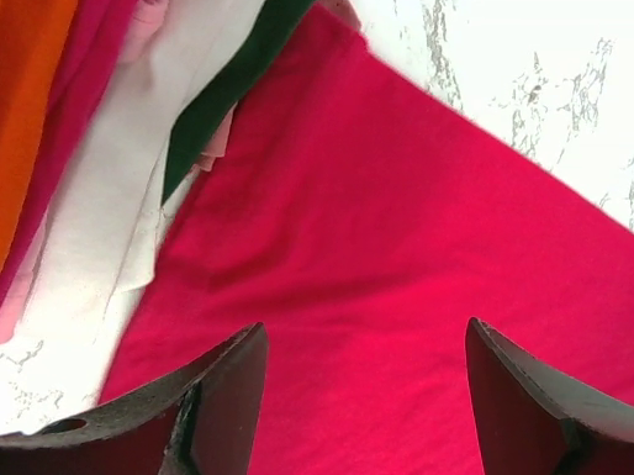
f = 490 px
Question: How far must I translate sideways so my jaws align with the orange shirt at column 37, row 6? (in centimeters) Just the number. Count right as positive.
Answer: -5.7

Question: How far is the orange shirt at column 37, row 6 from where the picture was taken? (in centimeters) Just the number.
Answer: 8.5

